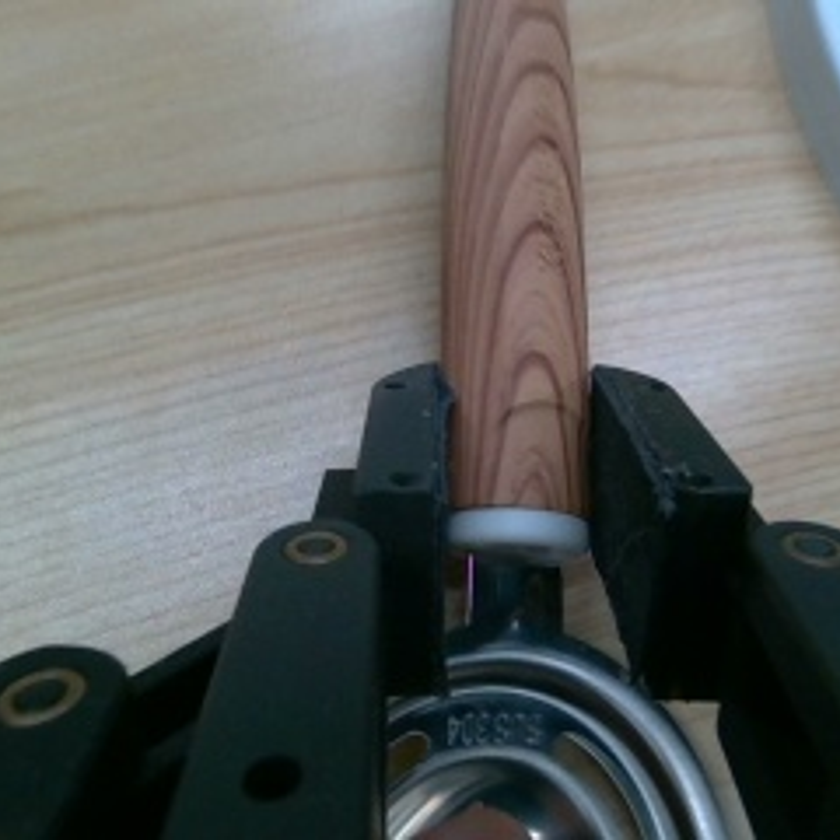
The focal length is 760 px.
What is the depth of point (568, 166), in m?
0.11
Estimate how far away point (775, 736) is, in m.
0.07
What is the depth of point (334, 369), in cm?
11.8
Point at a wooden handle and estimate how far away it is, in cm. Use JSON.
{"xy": [516, 260], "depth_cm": 9.3}
